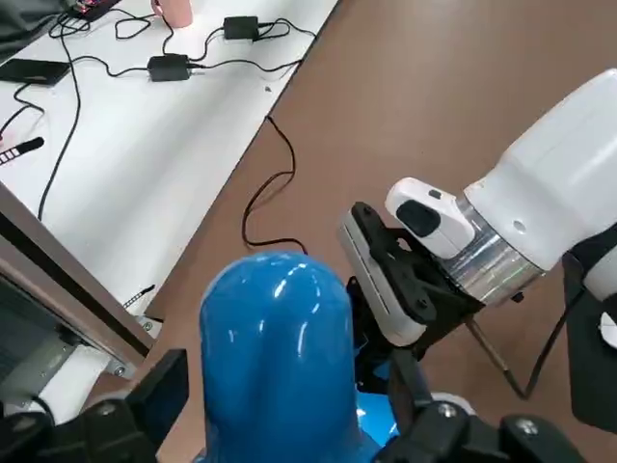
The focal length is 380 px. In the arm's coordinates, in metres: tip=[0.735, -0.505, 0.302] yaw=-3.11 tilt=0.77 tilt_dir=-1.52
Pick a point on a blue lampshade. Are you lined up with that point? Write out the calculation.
Blue lampshade: at (278, 357)
Going straight down, the gripper lands at: (290, 357)
Error right in the picture ≈ 0.000 m
Error up in the picture ≈ -0.013 m
Picture right, in the arm's axes = (cos(yaw), sin(yaw)) = (cos(-3.11), sin(-3.11)) = (-1.000, -0.032)
Picture up, in the arm's axes = (-sin(yaw), cos(yaw)) = (0.032, -1.000)
Move = error right × picture right + error up × picture up = 0.000 × (-1.000, -0.032) + (-0.013) × (0.032, -1.000) = (0.000, 0.013) m
New position = tip + move = (0.735, -0.505) + (0.000, 0.013) = (0.735, -0.492) m
Distance to move = √(0.000² + 0.013²) = 0.013 m
Lined up (within 0.02 m)? 0.013 < 0.02, so yes
